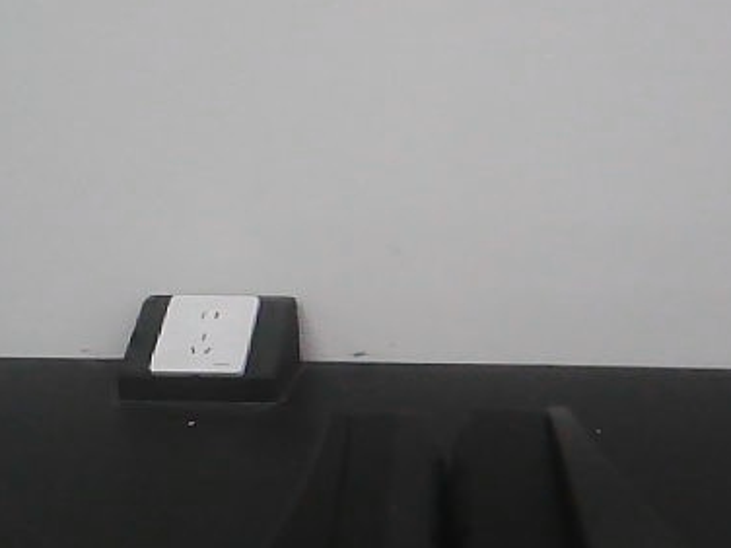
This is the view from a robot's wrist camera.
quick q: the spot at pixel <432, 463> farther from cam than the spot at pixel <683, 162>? No.
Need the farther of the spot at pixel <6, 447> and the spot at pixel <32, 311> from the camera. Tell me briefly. The spot at pixel <32, 311> is deeper.
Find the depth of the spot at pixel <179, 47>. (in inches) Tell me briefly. Roughly 33.6 inches from the viewpoint.
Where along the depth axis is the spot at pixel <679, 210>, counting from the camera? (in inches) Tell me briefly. That's 32.6 inches.
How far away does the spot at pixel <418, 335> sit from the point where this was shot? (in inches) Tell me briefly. Its depth is about 35.7 inches.
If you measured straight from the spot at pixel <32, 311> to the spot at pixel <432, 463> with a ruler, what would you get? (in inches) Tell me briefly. It's about 36.0 inches.
